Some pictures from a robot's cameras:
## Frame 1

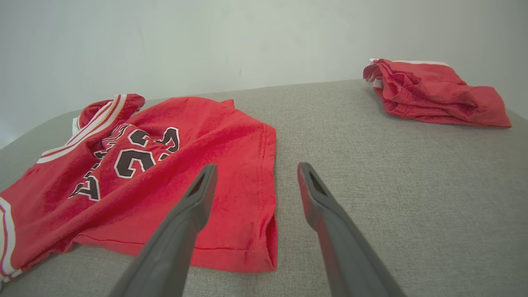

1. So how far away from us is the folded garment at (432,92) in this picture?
9.4 inches
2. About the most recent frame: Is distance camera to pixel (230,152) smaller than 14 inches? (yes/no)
Yes
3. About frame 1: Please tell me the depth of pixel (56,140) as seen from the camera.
14.4 inches
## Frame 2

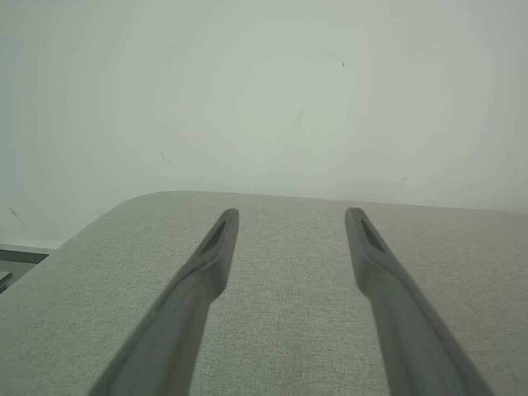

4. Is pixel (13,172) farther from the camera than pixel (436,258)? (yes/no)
Yes
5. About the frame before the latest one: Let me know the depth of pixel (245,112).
13.8 inches
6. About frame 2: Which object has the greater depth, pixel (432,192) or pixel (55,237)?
Pixel (55,237)
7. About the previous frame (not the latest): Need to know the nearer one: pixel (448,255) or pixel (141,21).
Pixel (448,255)
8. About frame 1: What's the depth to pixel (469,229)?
6.3 inches
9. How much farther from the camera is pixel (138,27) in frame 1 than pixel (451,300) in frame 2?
11.9 inches
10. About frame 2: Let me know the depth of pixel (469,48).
19.7 inches
